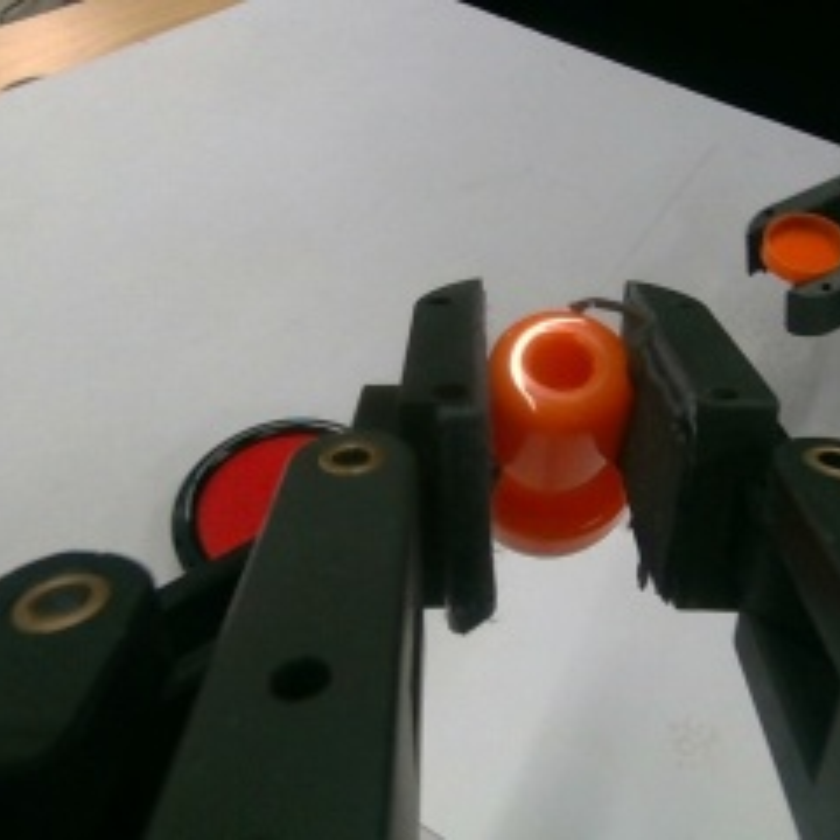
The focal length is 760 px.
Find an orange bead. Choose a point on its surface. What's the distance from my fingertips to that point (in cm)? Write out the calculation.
Where the fingertips would meet: at (534, 387), depth ≈ 10.8 cm
Orange bead: at (558, 362), depth ≈ 9.6 cm
Forward = object depth − fingertip depth = 9.6 − 10.8 = -1.2 cm
Right of the fingertips ≈ 0.3 cm
Down from the fingertips ≈ -0.3 cm
Straight-line distance = √(forward² + right² + down²) = √((-1.2)² + 0.3² + (-0.3)²) = 1.3 cm
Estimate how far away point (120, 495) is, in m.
0.225
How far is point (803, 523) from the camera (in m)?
0.065
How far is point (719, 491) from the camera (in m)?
0.079
